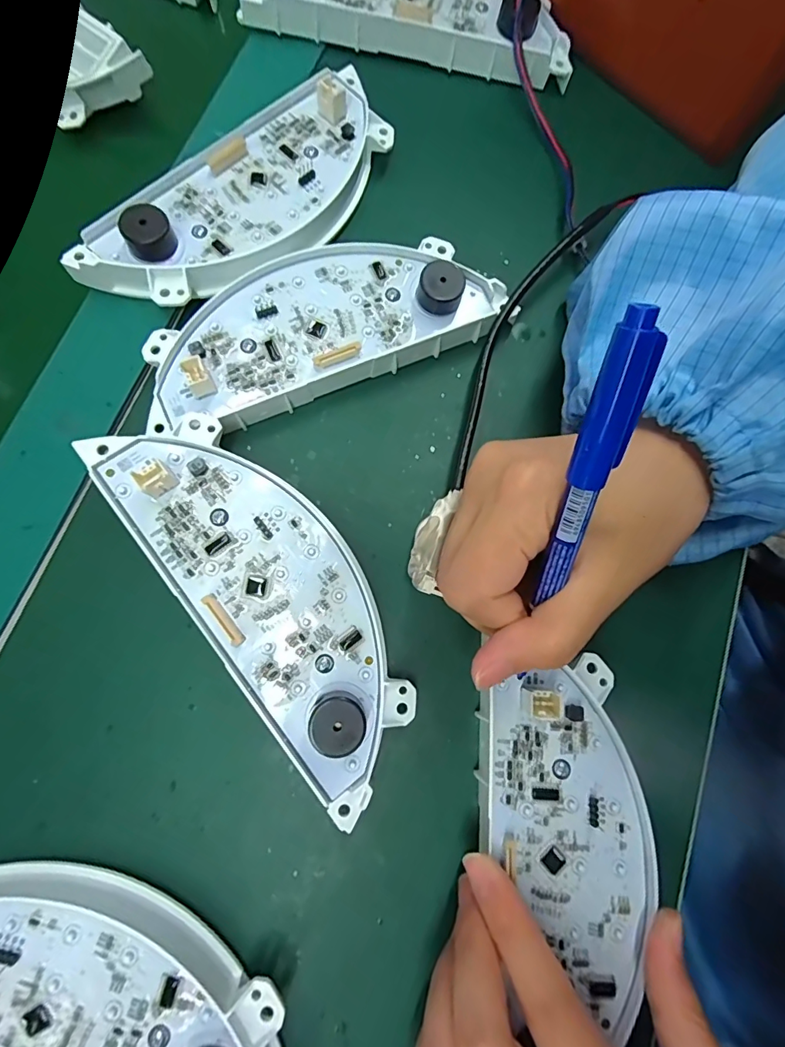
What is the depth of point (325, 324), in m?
0.21
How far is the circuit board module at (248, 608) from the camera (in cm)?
19.0
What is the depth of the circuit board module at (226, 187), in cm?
21.9
